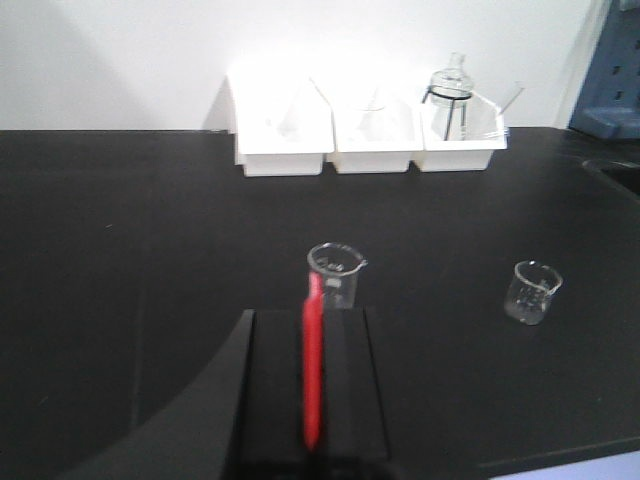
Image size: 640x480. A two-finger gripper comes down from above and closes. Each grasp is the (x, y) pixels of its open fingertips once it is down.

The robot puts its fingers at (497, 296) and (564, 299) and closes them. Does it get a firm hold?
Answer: Yes

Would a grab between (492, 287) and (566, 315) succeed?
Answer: Yes

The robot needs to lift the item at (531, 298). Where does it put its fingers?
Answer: [[499, 282], [562, 307]]

